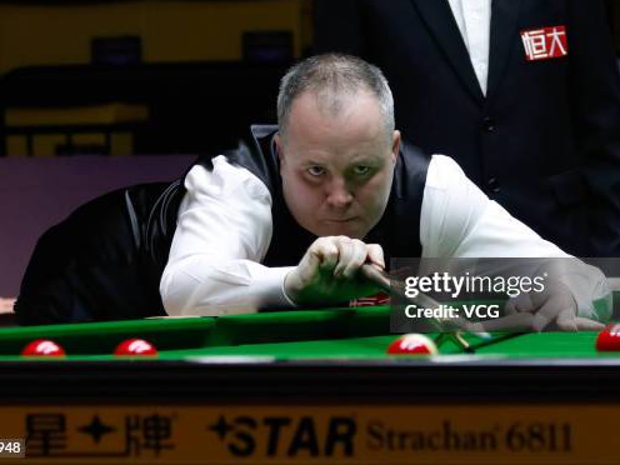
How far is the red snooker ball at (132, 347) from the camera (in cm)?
781.8
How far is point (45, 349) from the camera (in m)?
7.815
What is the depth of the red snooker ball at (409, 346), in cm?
776.4
